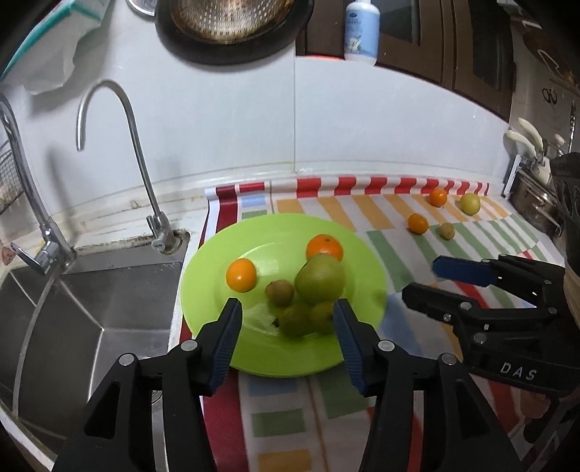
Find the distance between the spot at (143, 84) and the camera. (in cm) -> 22.2 cm
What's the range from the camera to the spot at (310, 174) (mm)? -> 373 mm
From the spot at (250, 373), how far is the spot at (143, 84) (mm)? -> 407 mm
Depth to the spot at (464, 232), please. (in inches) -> 12.5 in
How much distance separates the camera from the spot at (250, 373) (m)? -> 0.154 m
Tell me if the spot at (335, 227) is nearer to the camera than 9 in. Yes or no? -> no
